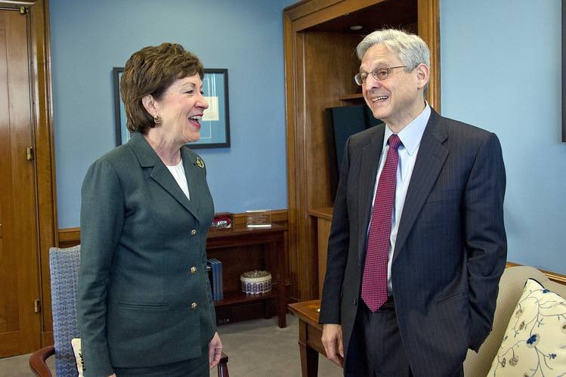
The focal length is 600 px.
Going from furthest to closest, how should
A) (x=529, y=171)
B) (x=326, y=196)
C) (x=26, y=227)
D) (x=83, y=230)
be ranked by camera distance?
(x=326, y=196) > (x=26, y=227) > (x=529, y=171) > (x=83, y=230)

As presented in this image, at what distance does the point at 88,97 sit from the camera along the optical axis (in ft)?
13.5

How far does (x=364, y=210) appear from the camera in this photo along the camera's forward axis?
1.76 m

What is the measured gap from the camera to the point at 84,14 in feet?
13.4

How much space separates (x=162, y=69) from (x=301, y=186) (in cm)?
304

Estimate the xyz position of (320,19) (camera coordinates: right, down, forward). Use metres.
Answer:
(0.27, -1.20, 4.28)

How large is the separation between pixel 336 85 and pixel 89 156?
1.97 m

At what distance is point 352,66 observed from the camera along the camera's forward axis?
4.84 metres

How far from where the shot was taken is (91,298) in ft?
5.24

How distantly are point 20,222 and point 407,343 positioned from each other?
3113 mm

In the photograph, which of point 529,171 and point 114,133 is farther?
point 114,133

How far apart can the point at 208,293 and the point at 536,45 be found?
1781 millimetres

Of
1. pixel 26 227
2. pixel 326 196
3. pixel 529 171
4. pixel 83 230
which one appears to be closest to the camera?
pixel 83 230

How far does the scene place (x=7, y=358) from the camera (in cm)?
396

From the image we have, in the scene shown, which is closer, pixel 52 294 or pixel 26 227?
pixel 52 294

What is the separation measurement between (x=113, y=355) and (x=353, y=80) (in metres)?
3.58

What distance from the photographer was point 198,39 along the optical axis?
174 inches

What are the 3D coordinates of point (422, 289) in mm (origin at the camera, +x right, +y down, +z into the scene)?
(376, 274, 1626)

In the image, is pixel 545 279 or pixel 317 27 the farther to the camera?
pixel 317 27

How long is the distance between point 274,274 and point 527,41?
2.64 m

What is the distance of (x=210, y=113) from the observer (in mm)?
4465

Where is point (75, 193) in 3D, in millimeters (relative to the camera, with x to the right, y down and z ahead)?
(-1426, 31, 4129)

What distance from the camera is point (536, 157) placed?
8.67 ft
